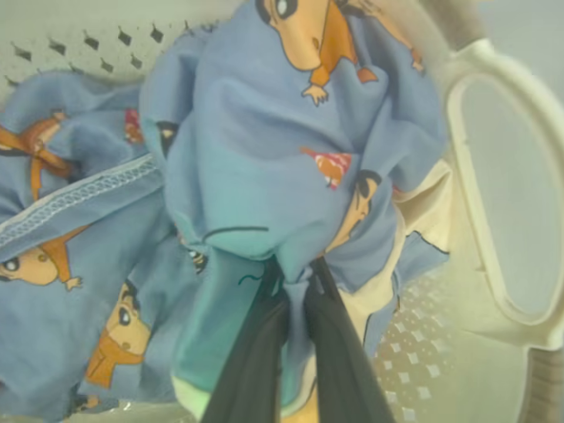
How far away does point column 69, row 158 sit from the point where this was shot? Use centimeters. About 13.0 centimetres.
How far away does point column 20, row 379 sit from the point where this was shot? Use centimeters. About 13.4 centimetres.
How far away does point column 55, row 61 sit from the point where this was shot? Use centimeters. About 11.6 centimetres.
